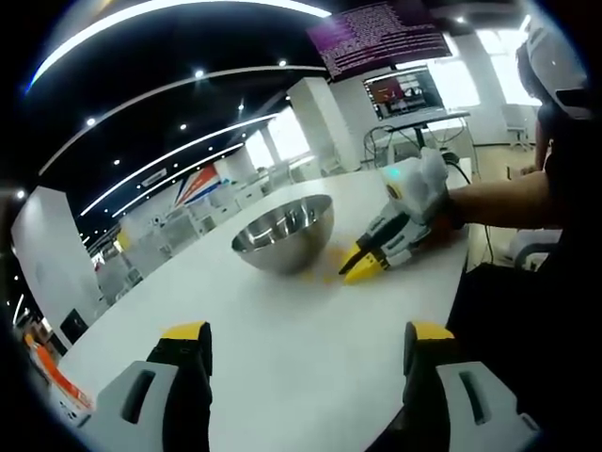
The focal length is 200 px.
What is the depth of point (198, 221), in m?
2.167
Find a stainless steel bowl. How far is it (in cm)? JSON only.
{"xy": [283, 226], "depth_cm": 39.5}
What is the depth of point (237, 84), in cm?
293.1
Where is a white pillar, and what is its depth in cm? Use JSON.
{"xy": [316, 108], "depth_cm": 353.1}
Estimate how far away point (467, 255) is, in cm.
19.6
